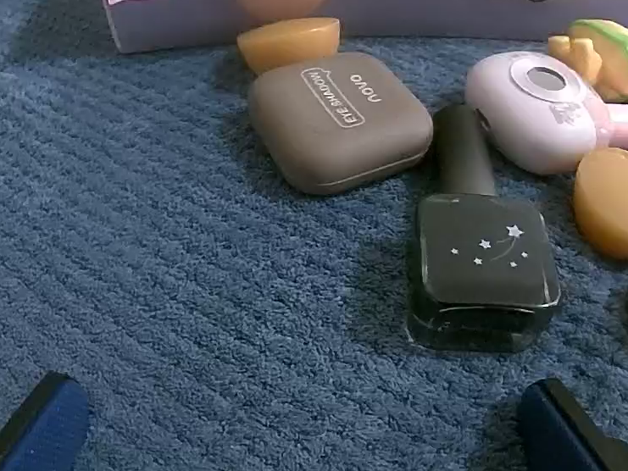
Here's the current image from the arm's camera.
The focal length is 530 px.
To slide the black polish bottle @ x=483, y=260 away from the centre of the photo, which side of it should I push, right or left?
left
To tow the shallow purple box @ x=414, y=10 toward the nearer side edge of the picture, do you pull it left?
no
